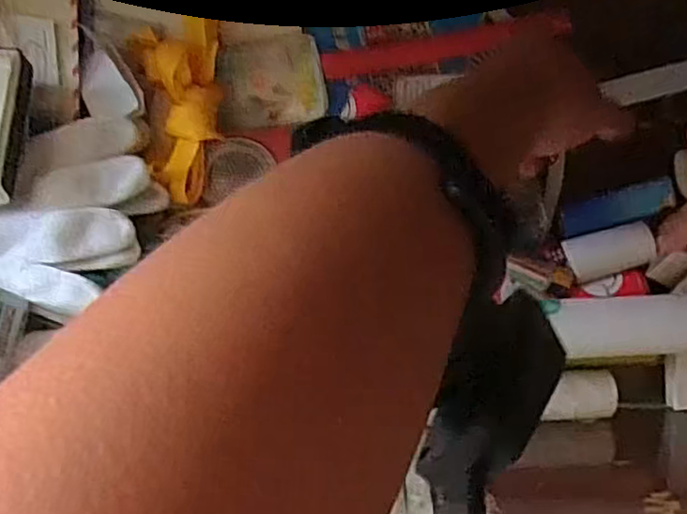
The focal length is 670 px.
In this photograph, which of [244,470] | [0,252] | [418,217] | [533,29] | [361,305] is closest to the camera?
[244,470]

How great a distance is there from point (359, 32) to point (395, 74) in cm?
3.7

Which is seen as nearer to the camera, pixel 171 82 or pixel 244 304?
pixel 244 304

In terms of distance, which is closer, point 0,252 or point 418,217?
point 418,217

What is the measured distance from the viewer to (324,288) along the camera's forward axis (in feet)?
0.454

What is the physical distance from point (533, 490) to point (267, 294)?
0.454m

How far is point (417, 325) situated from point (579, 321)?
0.316m

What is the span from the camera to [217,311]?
11.1 centimetres

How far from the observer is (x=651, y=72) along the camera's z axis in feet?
1.509

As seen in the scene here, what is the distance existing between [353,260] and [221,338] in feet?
0.158

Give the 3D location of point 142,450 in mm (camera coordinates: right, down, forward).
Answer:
(-28, 27, 93)

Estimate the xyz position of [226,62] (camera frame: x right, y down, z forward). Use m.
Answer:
(-0.078, -0.131, 0.448)

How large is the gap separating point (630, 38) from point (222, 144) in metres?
0.284

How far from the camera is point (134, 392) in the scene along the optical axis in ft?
0.317

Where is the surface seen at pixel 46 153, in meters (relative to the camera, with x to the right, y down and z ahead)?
(-0.182, -0.063, 0.408)

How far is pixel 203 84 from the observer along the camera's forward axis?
1.405 feet

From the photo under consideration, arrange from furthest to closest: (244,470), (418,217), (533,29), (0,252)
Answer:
(533,29), (0,252), (418,217), (244,470)

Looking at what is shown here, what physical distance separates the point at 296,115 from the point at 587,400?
275 millimetres

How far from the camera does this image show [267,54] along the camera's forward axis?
45.0 cm

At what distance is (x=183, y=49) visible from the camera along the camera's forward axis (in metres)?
0.422

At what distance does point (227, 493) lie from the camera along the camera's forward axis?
4.00 inches

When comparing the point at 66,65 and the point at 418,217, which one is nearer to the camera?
the point at 418,217

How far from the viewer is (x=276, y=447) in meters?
0.116
